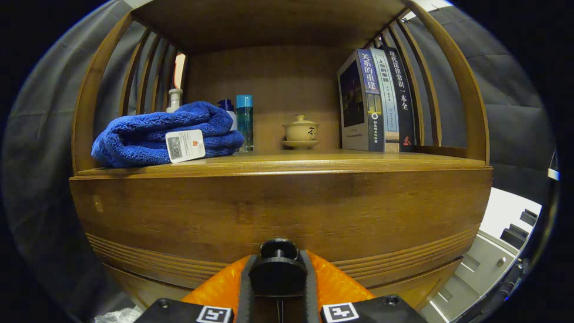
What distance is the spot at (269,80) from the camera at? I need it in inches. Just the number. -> 20.9
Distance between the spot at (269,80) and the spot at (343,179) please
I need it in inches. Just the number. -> 19.4
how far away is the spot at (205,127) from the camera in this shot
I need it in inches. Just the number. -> 8.7
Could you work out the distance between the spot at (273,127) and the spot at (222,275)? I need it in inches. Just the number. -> 19.2
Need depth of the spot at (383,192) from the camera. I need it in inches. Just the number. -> 6.0
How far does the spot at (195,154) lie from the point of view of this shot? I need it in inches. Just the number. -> 8.1
